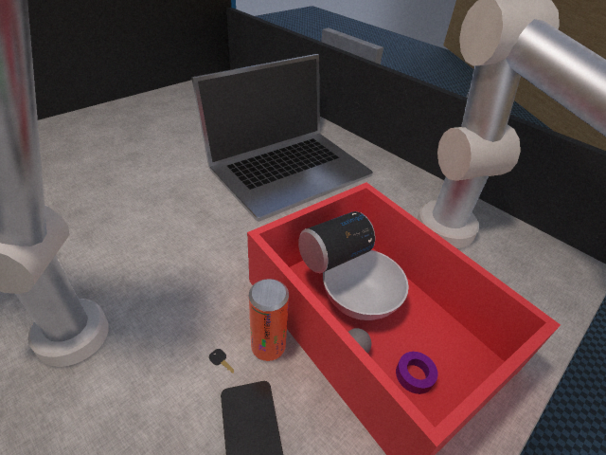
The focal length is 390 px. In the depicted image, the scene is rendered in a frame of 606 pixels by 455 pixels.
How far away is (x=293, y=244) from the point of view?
0.685 metres

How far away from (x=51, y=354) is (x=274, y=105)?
695mm

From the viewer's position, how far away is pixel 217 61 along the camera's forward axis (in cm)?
135.8

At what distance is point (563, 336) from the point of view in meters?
0.651

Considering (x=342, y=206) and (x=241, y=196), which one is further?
(x=241, y=196)

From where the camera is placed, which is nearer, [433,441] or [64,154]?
[433,441]

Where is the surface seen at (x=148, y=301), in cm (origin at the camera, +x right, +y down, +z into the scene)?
(-25.8, 12.4, 64.8)

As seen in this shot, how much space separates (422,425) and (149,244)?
22.33 inches

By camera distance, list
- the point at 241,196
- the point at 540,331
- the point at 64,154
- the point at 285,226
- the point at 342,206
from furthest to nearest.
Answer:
1. the point at 64,154
2. the point at 241,196
3. the point at 342,206
4. the point at 285,226
5. the point at 540,331

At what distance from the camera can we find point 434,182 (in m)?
0.963

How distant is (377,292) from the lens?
2.244 ft

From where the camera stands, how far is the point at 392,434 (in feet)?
1.526

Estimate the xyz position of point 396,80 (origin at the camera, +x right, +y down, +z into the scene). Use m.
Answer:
(0.227, -0.359, 0.946)

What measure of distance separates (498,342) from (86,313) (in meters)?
0.630

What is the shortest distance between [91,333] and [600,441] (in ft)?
5.769

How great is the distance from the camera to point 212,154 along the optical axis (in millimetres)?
919

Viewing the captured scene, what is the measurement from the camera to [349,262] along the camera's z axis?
69.7cm
